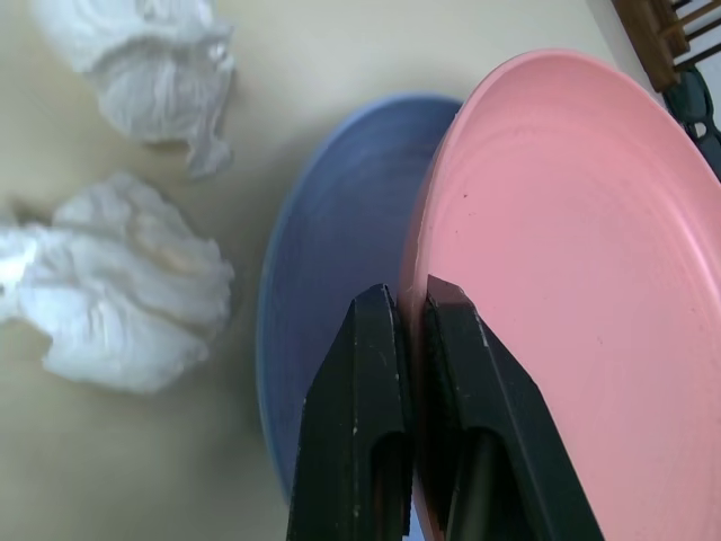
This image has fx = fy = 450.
As for pixel [38, 479] and pixel [445, 420], the farther away is pixel [38, 479].
Of pixel [416, 315] and pixel [265, 122], the one nearer the lens is pixel [416, 315].
Looking through the camera, pixel [572, 374] is about fourteen centimetres away.
